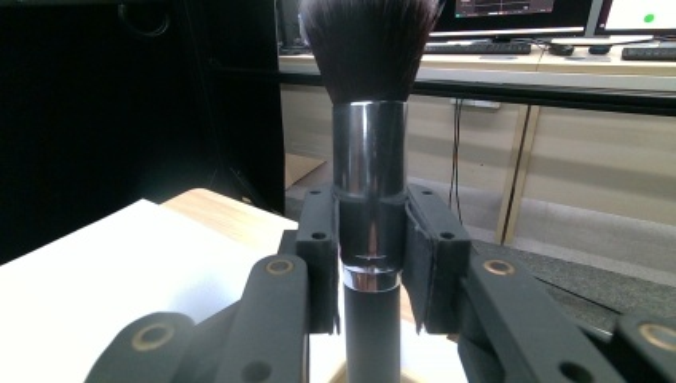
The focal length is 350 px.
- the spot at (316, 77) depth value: 1135 mm.
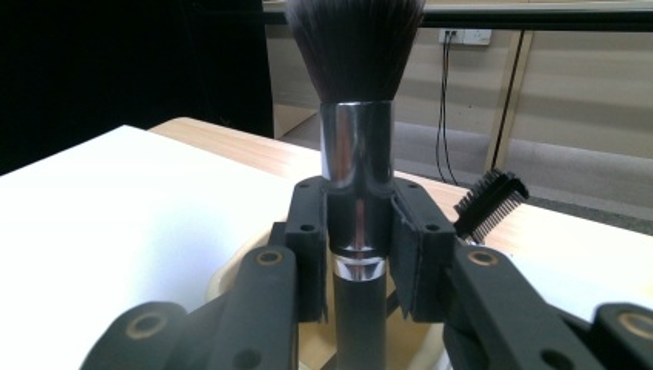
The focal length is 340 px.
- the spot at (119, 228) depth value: 329 mm.
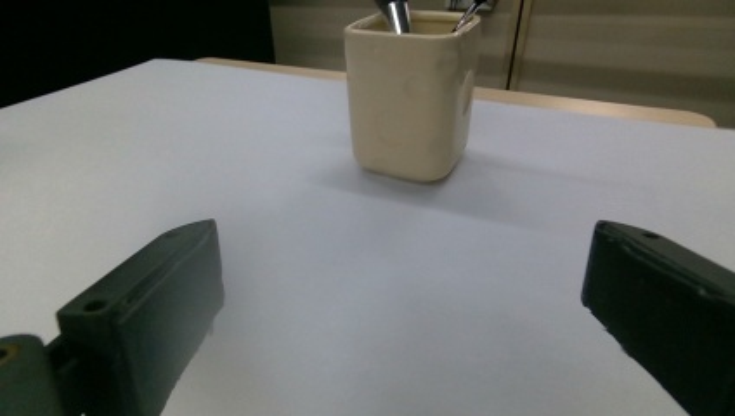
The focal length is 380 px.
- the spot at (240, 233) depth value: 255 mm.
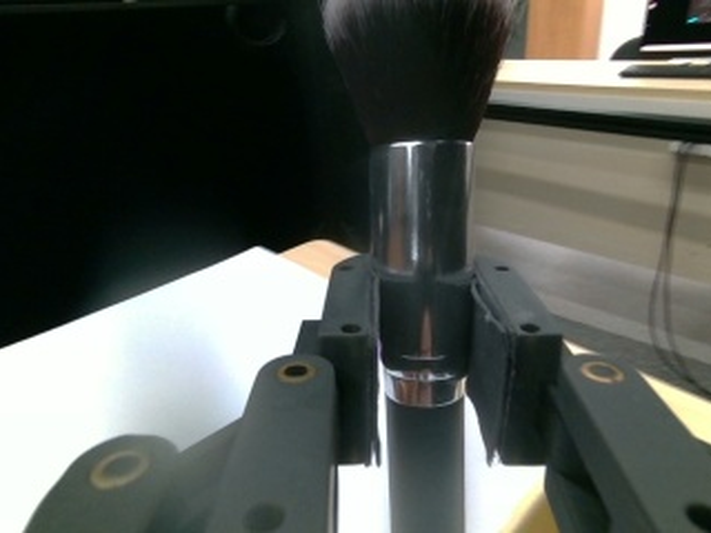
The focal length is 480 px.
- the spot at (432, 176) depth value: 87 mm.
